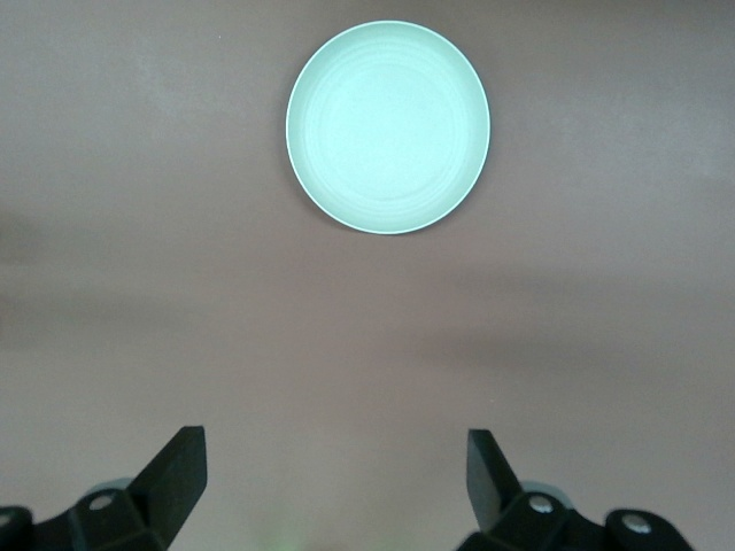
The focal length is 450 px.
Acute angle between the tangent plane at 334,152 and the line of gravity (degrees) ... 86
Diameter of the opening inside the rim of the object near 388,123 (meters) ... 0.21
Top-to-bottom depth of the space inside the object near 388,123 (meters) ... 0.02
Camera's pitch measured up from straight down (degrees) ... 14
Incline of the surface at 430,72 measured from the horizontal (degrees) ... 17
